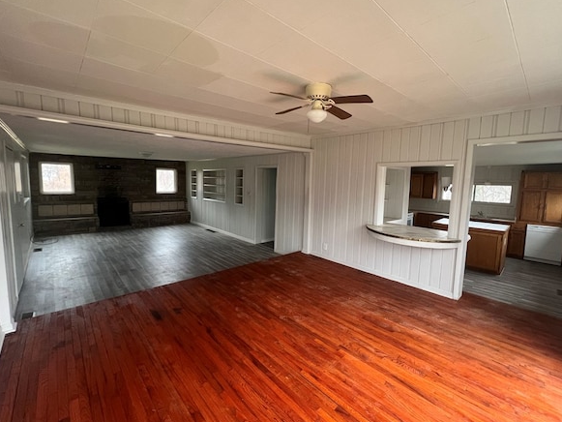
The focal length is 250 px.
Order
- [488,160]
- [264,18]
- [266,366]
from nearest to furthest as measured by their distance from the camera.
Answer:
[264,18] → [266,366] → [488,160]

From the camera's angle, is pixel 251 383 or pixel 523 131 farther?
pixel 523 131

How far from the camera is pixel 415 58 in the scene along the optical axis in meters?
1.71

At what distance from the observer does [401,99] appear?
2576mm

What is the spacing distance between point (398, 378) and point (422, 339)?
0.70 meters

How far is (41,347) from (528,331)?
4.89 meters

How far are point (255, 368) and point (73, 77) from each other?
2984mm

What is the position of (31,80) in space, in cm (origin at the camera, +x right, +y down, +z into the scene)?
(-228, -120, 238)

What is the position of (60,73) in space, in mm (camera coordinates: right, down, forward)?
(-1858, -1173, 2183)

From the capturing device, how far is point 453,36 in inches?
56.4

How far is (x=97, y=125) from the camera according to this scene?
9.76ft

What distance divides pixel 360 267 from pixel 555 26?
3.80 meters

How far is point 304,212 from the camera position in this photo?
546cm

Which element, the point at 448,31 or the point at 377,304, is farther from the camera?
the point at 377,304

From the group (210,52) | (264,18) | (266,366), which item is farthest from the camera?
(266,366)

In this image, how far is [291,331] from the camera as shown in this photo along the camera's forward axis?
105 inches

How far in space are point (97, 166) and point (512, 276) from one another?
37.9ft

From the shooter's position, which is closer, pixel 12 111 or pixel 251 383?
pixel 251 383

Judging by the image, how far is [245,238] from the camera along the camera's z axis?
7.47 meters

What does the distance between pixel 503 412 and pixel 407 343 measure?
2.68 feet

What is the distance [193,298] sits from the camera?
134 inches

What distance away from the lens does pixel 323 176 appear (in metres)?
5.02

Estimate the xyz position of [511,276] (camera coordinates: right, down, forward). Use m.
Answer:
(4.20, 1.18, 4.45)
